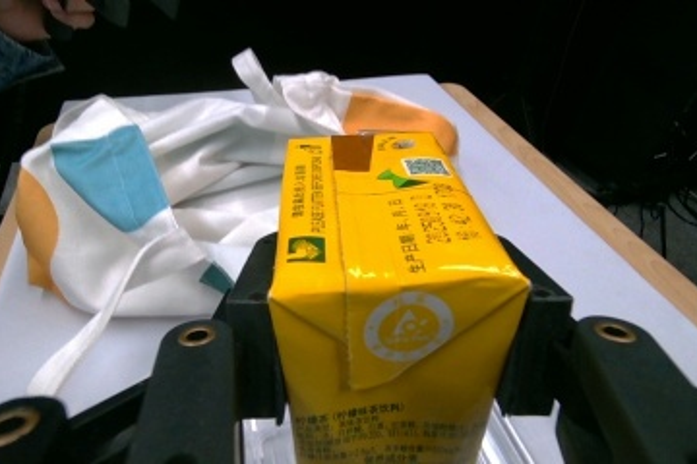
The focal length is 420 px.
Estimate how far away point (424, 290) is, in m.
0.065
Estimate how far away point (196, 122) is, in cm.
40.5
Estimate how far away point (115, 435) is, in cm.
6.2
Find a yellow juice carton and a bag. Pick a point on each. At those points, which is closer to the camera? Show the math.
Yellow juice carton: at (401, 287), depth ≈ 6.4 cm
Bag: at (138, 188), depth ≈ 27.3 cm
Depths: 6.4 < 27.3
Answer: yellow juice carton
